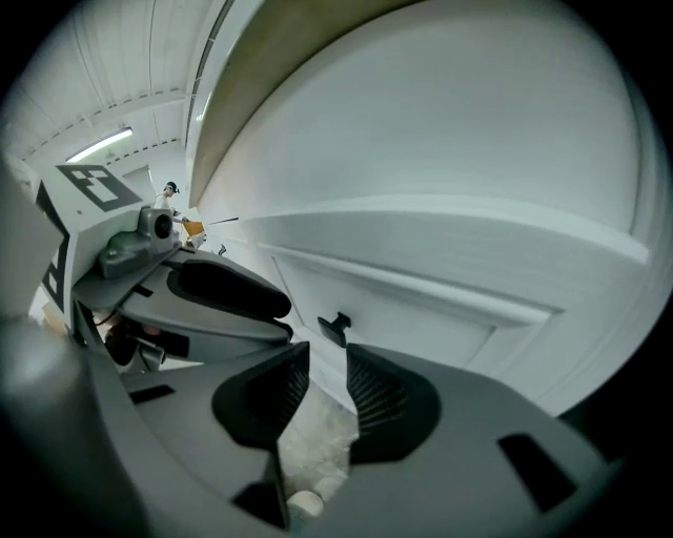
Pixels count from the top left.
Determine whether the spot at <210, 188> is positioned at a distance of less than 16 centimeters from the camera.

No.

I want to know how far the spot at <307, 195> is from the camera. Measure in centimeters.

10.3 centimeters.

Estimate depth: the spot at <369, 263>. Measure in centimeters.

9.6 centimeters.

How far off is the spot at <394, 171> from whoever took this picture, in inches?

2.4 inches.

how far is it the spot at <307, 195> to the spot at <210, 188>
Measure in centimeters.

29.4 centimeters.

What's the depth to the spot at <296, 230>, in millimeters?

130 millimeters.

